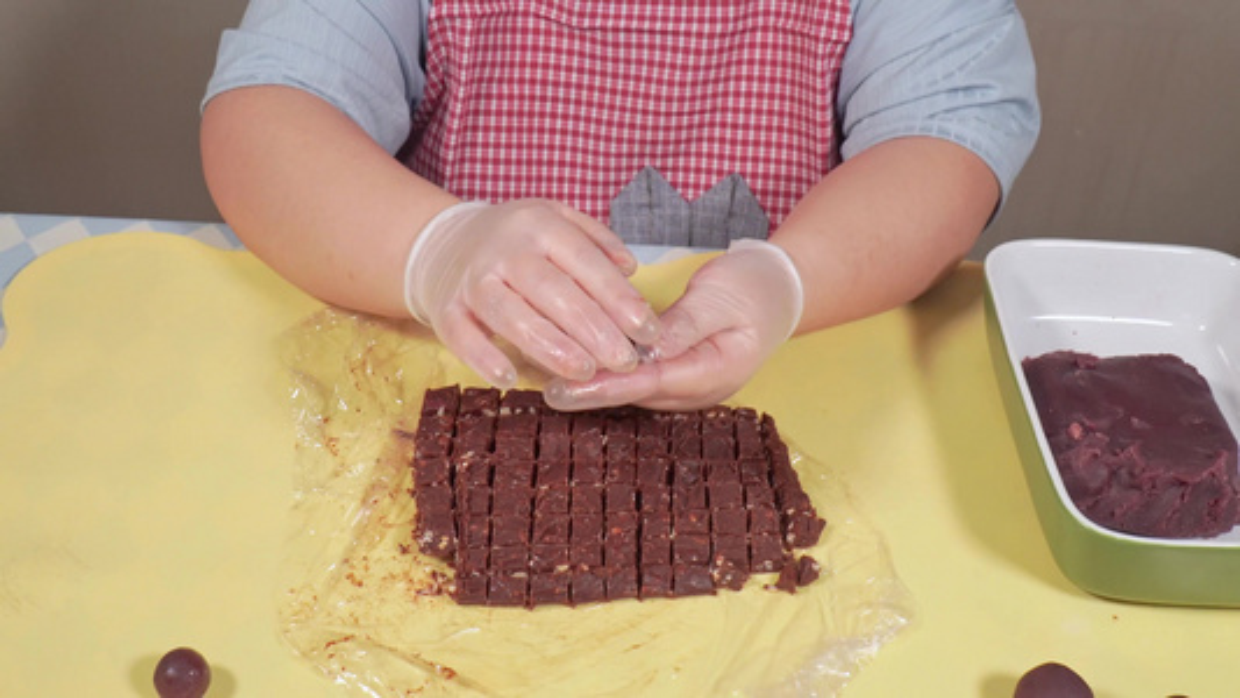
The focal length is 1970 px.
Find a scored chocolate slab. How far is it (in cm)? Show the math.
Pixel: (603, 499)
Opposite edges: (412, 480), (817, 513)
Apparent span = sqrt((817 - 412)^2 + (513 - 480)^2) = 406 px
True span: about 24.5 cm
Depth = focal length * true span / apparent span = 1970 * 24.5 / 406 = 118.9 cm
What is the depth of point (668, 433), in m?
1.231
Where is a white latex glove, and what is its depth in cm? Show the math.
Pixel: (706, 336)
Opposite edges: (559, 408), (796, 271)
Apparent span = sqrt((796 - 559)^2 + (408 - 271)^2) = 274 px
True span: about 16.8 cm
Depth = focal length * true span / apparent span = 1970 * 16.8 / 274 = 120.8 cm
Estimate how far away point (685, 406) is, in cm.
122.9
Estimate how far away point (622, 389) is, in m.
1.172
